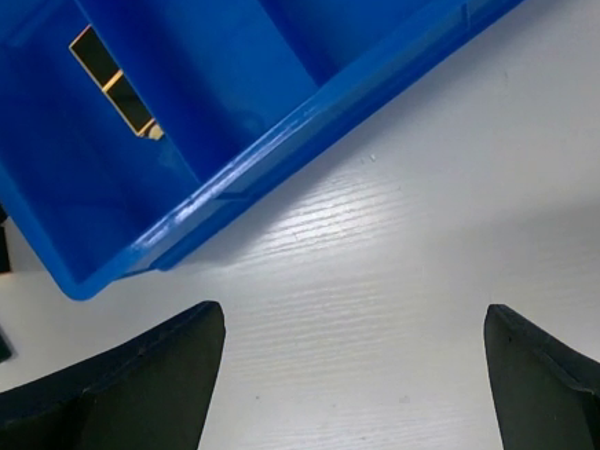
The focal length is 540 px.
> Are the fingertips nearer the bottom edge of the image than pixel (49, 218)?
yes
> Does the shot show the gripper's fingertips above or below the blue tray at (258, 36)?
below
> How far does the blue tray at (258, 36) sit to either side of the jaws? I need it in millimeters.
67 to the left
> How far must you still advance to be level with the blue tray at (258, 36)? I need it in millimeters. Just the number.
231
